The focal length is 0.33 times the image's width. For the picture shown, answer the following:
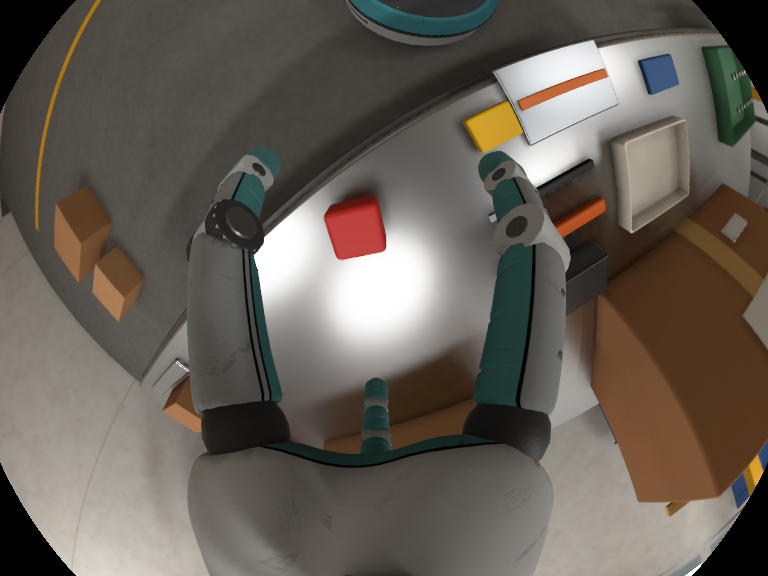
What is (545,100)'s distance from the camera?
228mm

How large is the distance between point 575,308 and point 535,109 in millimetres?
361

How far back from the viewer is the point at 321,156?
1.03m

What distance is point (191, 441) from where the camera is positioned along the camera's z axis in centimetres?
274.8

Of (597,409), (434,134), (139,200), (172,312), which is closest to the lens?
(434,134)

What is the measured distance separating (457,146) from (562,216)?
8.61 inches

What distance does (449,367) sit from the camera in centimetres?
55.6

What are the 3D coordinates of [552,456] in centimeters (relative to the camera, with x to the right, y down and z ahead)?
(256.7, 256.7, 266.7)

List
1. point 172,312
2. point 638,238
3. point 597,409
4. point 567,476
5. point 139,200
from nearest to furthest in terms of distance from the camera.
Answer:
point 638,238, point 139,200, point 172,312, point 567,476, point 597,409

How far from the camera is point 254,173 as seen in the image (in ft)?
0.25

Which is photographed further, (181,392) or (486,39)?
(486,39)

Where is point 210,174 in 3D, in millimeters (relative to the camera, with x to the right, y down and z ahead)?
(-911, -596, 1025)

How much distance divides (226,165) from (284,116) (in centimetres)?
39.4

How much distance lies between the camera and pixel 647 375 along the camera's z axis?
0.915 feet

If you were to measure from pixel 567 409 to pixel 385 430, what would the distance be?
112.7 cm

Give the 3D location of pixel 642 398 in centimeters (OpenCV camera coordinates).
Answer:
(56.0, 23.9, 30.6)

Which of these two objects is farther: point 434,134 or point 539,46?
point 539,46

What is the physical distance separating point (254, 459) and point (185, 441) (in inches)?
187.91

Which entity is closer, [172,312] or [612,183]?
[612,183]

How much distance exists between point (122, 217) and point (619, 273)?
2.55 metres

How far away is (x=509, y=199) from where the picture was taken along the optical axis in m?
0.07

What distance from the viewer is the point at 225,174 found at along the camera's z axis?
1.04m

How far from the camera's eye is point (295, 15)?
0.60 metres
